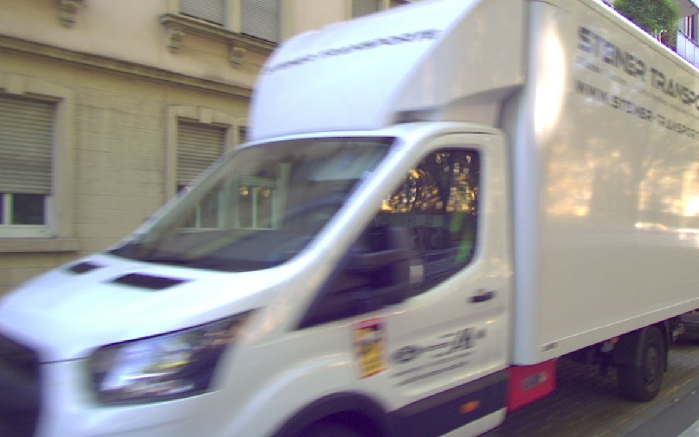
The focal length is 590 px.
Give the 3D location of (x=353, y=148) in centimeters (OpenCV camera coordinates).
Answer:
(3, -33, 295)

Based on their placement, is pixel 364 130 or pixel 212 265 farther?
pixel 364 130

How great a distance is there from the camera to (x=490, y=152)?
3.40m

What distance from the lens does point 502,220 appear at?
11.3 ft

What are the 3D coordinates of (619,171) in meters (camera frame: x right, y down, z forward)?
(2.05, -0.35, 4.28)

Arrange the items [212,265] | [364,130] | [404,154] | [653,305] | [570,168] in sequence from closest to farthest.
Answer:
[212,265]
[404,154]
[364,130]
[570,168]
[653,305]

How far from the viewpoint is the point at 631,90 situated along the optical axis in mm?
4391

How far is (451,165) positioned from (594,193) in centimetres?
141

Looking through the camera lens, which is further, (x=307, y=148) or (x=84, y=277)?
(x=307, y=148)

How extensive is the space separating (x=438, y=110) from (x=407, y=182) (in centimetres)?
59

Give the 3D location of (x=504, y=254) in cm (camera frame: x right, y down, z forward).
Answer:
(93, 21, 345)

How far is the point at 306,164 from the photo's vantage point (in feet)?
10.2

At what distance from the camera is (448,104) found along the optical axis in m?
3.30

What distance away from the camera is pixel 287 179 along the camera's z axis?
314 cm

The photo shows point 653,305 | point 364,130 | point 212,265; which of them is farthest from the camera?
point 653,305

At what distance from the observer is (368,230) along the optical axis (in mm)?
2671

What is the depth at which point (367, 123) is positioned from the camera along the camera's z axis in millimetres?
3255

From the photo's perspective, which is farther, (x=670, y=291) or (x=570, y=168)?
(x=670, y=291)

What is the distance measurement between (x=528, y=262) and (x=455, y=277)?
2.20ft

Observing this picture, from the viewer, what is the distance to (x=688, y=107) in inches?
208

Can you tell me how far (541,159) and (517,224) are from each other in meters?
0.42

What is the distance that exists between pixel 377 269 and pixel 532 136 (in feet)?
4.76

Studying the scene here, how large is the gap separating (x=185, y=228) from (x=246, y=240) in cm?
92
